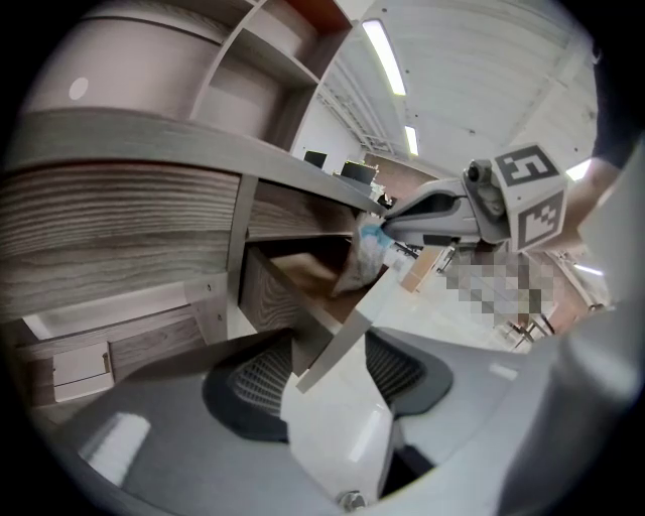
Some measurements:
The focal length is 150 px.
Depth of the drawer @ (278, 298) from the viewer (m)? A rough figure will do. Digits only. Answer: 0.1
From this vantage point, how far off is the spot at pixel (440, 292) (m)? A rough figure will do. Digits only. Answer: 2.3
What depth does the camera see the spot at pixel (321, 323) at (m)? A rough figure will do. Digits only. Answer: 0.1
